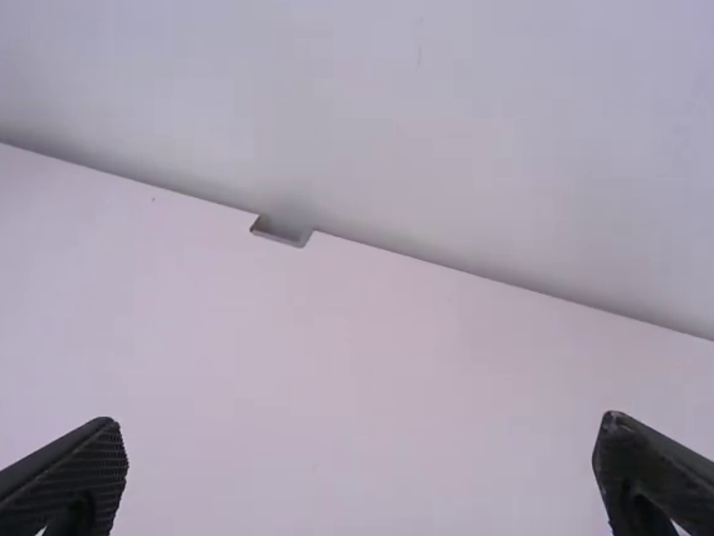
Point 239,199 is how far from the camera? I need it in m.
0.574 m
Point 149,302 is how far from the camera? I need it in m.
0.453 m
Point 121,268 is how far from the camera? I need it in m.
0.479 m
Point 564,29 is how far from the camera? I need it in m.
0.346 m
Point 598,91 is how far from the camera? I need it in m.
0.367 m
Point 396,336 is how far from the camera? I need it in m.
0.448 m
